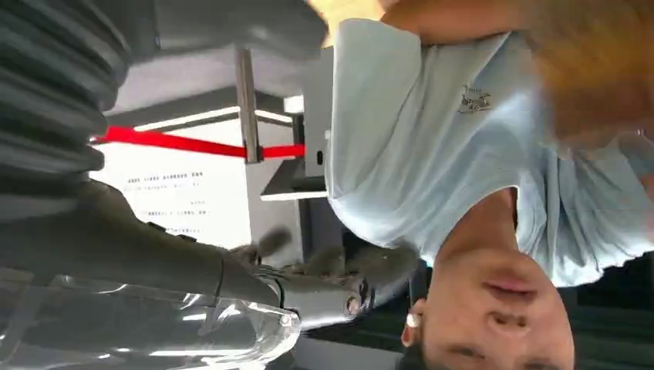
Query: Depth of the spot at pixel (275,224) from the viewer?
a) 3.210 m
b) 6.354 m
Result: a) 3.210 m
